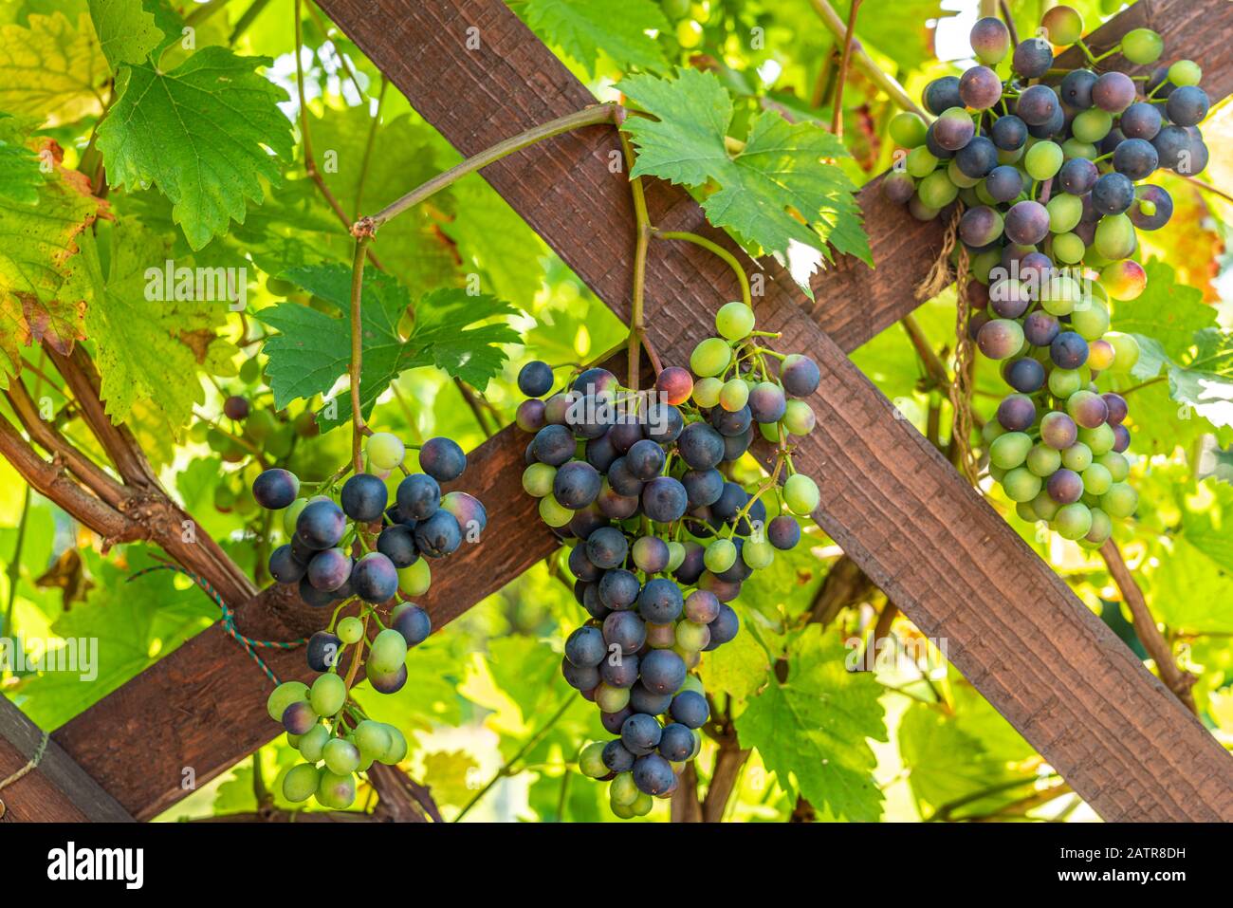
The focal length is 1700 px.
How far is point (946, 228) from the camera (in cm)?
69.3
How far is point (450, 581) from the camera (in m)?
0.686
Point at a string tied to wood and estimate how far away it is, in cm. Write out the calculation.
Location: (229, 619)
Edges: (155, 565), (280, 682)
Apparent span = √((280 − 155)² + (682 − 565)²) = 171 px
Physical span ≈ 6.9 cm
Depth = focal length × physical span ÷ apparent span = 1700 × 6.9 ÷ 171 = 68.6 cm
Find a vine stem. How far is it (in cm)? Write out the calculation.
Location: (489, 158)
Edges: (352, 227), (616, 103)
Apparent span = √((616 − 352)² + (227 − 103)²) = 292 px
Physical span ≈ 11.1 cm
Depth = focal length × physical span ÷ apparent span = 1700 × 11.1 ÷ 292 = 64.6 cm
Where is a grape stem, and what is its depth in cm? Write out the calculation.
Location: (716, 251)
Edges: (656, 230), (752, 296)
Apparent span = √((752 − 656)² + (296 − 230)²) = 116 px
Physical span ≈ 4.6 cm
Depth = focal length × physical span ÷ apparent span = 1700 × 4.6 ÷ 116 = 67.4 cm
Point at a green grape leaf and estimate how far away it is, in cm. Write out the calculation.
Location: (382, 342)
Edges: (264, 347), (513, 329)
Apparent span = √((513 − 264)² + (347 − 329)²) = 250 px
Physical span ≈ 9.8 cm
Depth = focal length × physical span ÷ apparent span = 1700 × 9.8 ÷ 250 = 66.6 cm
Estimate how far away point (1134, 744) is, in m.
0.704
